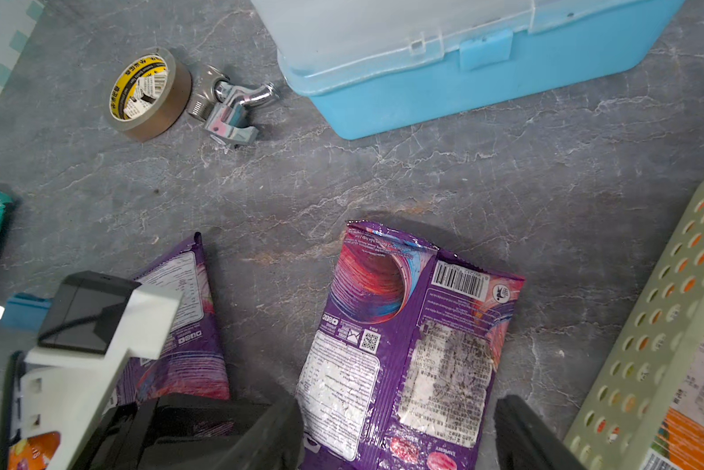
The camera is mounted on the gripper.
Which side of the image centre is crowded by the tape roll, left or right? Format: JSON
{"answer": "left"}
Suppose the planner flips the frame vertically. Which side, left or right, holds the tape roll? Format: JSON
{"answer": "left"}
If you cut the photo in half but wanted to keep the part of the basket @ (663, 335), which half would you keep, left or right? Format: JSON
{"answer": "right"}
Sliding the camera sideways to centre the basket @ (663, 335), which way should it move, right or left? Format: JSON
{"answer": "right"}
